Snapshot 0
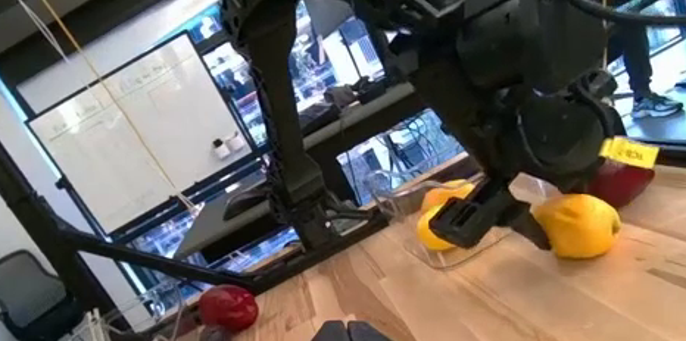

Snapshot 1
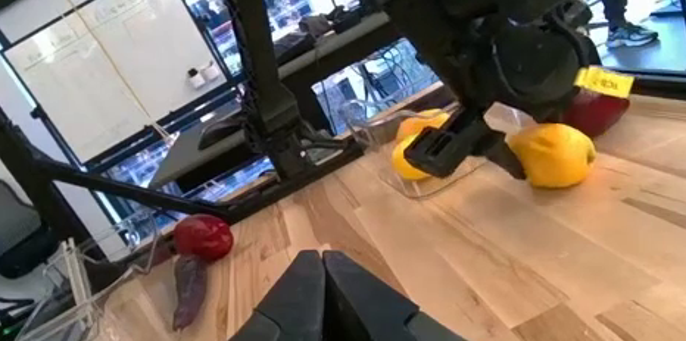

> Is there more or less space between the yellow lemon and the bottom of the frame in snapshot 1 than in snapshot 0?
more
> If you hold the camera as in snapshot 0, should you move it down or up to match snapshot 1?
down
